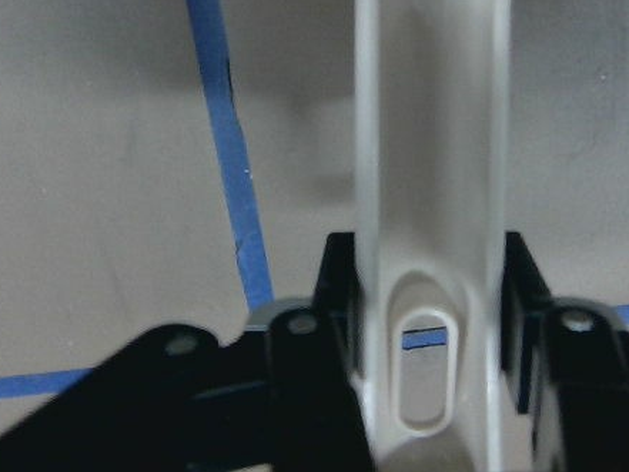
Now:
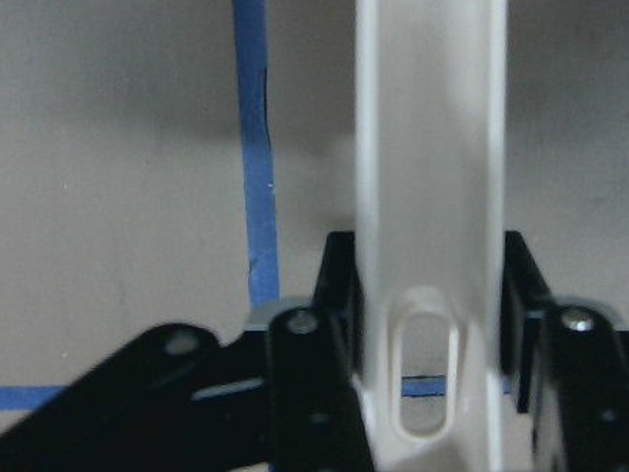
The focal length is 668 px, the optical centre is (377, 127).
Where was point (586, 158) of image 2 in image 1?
[558, 117]
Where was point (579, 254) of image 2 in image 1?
[557, 208]
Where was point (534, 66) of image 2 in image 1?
hidden
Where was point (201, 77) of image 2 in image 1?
[165, 73]
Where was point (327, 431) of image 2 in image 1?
on the gripper
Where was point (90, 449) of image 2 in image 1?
on the gripper
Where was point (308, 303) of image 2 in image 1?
on the gripper
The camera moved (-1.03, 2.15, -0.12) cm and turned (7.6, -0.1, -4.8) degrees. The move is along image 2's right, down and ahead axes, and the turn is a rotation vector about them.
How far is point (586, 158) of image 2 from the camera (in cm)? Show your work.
In image 1: (558, 117)
Lens distortion: small
Corrected for the turn = (558, 117) rotated by (-7.6, 0.1, 4.8) degrees = (557, 221)
Shift in y = 221 - 158 = 63 px
Pixels from centre = 221 - 127 = 94 px
Depth = (focal length * move down - pixels from centre * move ahead) / shift = (668 * 2.15 - 94 * (-0.12)) / 63 = (1436.2 - (-11.28)) / 63 = 1447.48 / 63 = 23.0 cm
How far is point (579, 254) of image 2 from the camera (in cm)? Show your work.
In image 1: (557, 208)
Lens distortion: small
Corrected for the turn = (557, 208) rotated by (-7.6, 0.1, 4.8) degrees = (552, 315)
Shift in y = 315 - 254 = 61 px
Pixels from centre = 315 - 127 = 188 px
Depth = (focal length * move down - pixels from centre * move ahead) / shift = (668 * 2.15 - 188 * (-0.12)) / 61 = (1436.2 - (-22.56)) / 61 = 1458.76 / 61 = 23.9 cm
